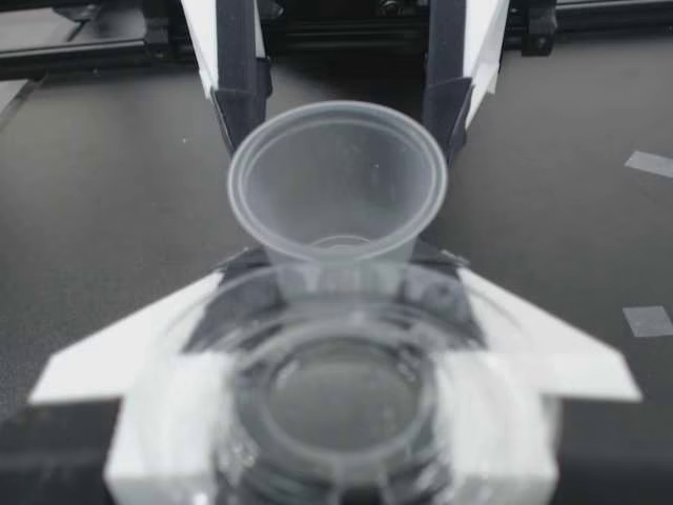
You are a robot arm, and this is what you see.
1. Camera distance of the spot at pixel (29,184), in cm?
44.1 centimetres.
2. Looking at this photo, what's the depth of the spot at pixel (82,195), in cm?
42.5 centimetres.
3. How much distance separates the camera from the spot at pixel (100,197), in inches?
16.6 inches.
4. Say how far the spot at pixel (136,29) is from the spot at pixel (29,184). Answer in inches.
10.2 inches.
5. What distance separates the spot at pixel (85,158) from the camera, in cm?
46.1 centimetres.
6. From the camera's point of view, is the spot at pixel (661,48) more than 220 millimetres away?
Yes.
